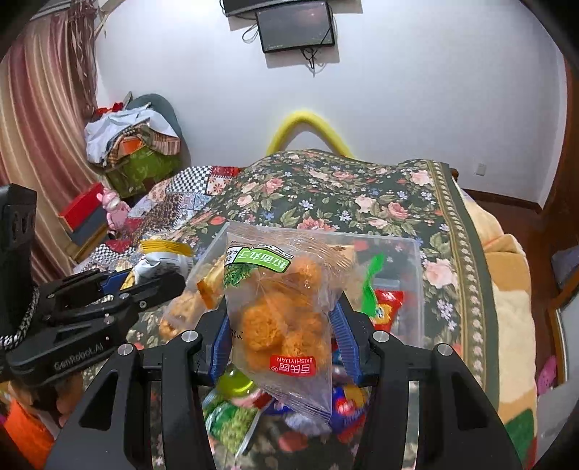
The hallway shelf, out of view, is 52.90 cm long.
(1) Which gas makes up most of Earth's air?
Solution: Nitrogen
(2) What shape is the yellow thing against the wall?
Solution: It is a curved arch.
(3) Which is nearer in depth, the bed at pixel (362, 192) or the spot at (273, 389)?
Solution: spot at (273, 389)
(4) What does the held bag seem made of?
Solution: Clear plastic
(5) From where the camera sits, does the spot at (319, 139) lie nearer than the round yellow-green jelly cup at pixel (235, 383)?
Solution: No
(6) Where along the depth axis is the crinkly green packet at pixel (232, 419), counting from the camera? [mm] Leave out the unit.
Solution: 154
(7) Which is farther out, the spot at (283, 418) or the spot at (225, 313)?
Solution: spot at (283, 418)
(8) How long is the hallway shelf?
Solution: 52.90 cm
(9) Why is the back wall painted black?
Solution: It isn't; it's pale grey-white.
